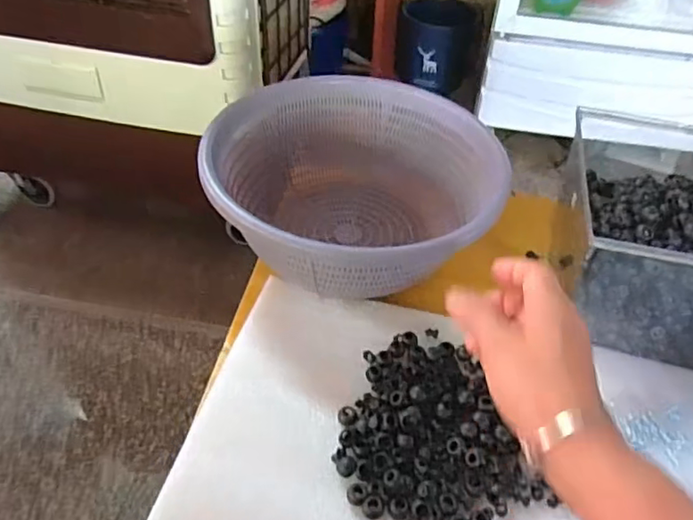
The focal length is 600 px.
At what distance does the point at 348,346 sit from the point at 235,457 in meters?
0.138

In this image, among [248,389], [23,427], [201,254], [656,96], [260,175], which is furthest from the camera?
[656,96]

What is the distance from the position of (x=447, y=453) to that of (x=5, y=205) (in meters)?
1.308

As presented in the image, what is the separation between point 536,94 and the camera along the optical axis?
60.10 inches

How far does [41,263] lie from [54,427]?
41.8 centimetres

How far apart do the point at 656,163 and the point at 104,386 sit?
153.6 cm

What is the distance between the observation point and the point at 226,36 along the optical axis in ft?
3.123

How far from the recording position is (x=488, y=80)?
1526 millimetres

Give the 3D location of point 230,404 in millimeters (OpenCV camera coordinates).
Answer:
(-91, 113, 465)

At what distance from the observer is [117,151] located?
4.440 feet

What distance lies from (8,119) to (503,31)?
1151mm

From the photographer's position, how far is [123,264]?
1.286 metres

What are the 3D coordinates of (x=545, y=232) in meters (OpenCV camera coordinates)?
(0.211, -0.029, 0.632)

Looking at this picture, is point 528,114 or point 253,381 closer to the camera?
point 253,381

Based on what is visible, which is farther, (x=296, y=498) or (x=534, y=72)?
(x=534, y=72)

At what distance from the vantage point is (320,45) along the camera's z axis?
147.3 centimetres

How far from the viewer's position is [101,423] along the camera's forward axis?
102.3 centimetres

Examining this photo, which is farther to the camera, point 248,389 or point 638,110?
point 638,110

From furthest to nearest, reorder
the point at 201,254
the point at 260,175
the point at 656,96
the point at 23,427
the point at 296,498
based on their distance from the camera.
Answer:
the point at 656,96 > the point at 201,254 > the point at 23,427 > the point at 260,175 > the point at 296,498

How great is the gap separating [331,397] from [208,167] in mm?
232

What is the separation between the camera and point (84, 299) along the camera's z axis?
4.017 ft

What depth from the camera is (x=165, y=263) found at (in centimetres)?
127.8

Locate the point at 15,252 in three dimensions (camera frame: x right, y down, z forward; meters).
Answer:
(-0.717, -0.016, 1.290)
